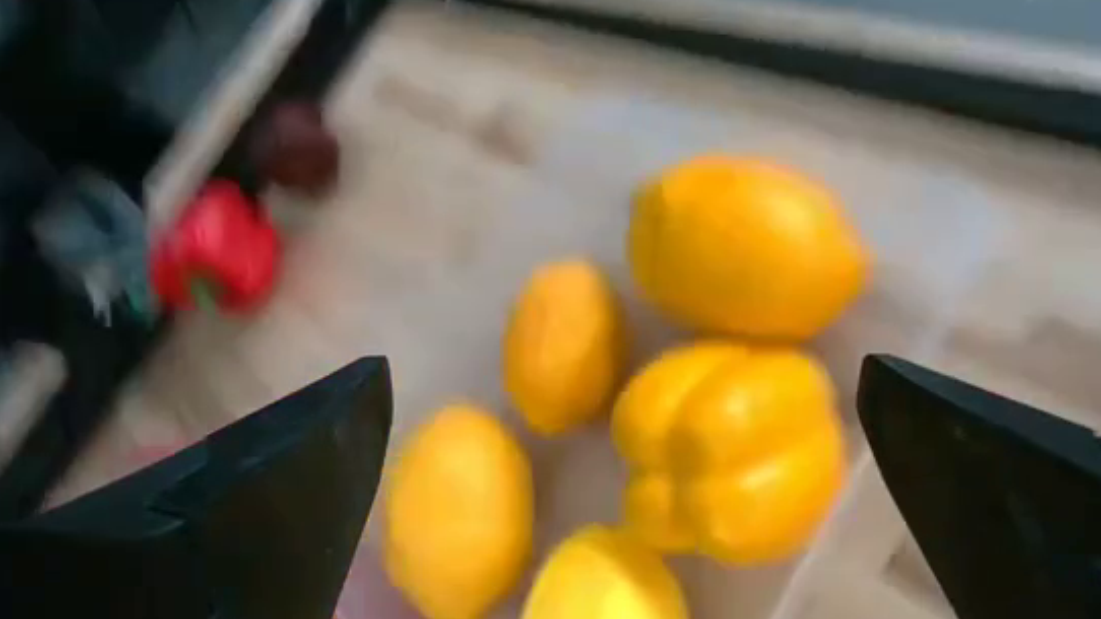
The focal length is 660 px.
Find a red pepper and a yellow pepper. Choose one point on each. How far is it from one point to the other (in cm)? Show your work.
Red pepper: at (214, 258), depth: about 44.0 cm
Yellow pepper: at (724, 425), depth: about 20.5 cm
Difference across the image: about 29.6 cm
Depth difference = 44.0 - 20.5 = 23.5 cm
Straight-line distance = sqrt(difference across the image^2 + depth difference^2) = sqrt(29.6^2 + 23.5^2) = 37.8 cm
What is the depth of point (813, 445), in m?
0.210
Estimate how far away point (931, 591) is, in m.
0.229
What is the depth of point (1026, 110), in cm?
26.9
